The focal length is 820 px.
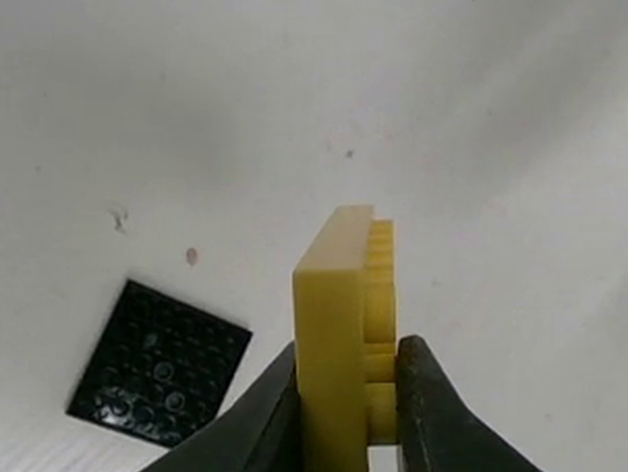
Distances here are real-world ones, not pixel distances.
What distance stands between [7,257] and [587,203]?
0.772 ft

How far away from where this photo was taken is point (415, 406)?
0.350 ft

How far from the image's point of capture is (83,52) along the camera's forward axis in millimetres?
271

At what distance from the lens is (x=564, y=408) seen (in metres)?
0.354

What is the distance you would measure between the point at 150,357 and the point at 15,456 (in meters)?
0.051

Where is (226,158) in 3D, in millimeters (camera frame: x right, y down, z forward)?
(-30, -27, 291)

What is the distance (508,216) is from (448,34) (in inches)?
3.10

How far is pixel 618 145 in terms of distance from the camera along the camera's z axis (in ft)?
1.184

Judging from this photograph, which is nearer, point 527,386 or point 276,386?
point 276,386

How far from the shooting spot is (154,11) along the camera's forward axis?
27.9 centimetres

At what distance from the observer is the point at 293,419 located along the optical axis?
10.5cm

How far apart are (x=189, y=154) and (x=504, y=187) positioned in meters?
0.132

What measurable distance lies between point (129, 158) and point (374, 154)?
91 millimetres

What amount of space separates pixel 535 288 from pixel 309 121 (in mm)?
124

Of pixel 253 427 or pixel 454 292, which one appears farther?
pixel 454 292

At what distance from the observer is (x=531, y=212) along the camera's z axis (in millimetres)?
343

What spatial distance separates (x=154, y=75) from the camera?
280 millimetres

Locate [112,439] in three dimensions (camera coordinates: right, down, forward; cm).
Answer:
(-6.7, 6.8, 27.9)

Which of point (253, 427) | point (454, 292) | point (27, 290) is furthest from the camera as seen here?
point (454, 292)

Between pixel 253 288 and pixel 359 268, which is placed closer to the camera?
pixel 359 268

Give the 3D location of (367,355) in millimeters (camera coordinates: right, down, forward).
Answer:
(8, 19, 127)

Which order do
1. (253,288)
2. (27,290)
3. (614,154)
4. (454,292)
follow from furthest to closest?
(614,154) → (454,292) → (253,288) → (27,290)

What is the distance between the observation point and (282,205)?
0.982 feet
